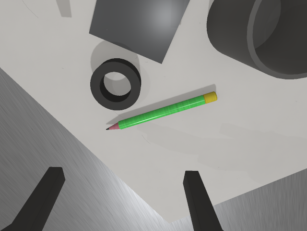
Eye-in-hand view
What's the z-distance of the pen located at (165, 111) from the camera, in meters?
0.205 m
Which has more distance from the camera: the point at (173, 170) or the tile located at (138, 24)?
the point at (173, 170)
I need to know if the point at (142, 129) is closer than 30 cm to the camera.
yes
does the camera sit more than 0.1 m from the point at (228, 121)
yes
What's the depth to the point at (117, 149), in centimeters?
24.1 cm
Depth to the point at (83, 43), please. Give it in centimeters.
17.9 cm
